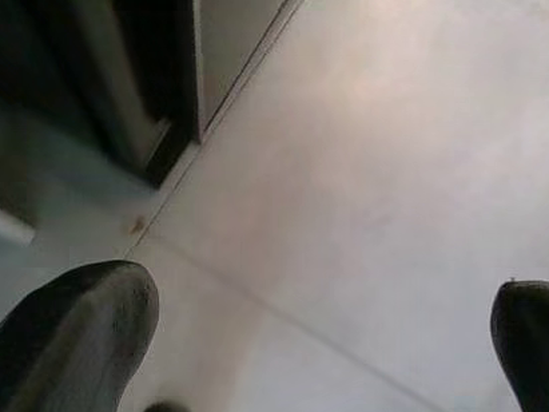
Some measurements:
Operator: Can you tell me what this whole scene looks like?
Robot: The camera looks down at a pale, smooth floor crossed by thin seams. Dark gripper fingers reach in from the lower corners, and a dark upright structure stands at the upper left. The picture is a bit blurry, with softer light toward the top.
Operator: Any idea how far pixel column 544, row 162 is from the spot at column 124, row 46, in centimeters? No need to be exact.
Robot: 57
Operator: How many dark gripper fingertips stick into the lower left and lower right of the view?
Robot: Two fingertips.
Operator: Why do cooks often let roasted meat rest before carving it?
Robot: Resting lets the juices settle back through the meat, so less runs out when it is cut.
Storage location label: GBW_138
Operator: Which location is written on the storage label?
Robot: The storage label gives the location GBW_138.
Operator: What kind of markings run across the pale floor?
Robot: Thin, dark straight lines cross the floor like joints between tiles.
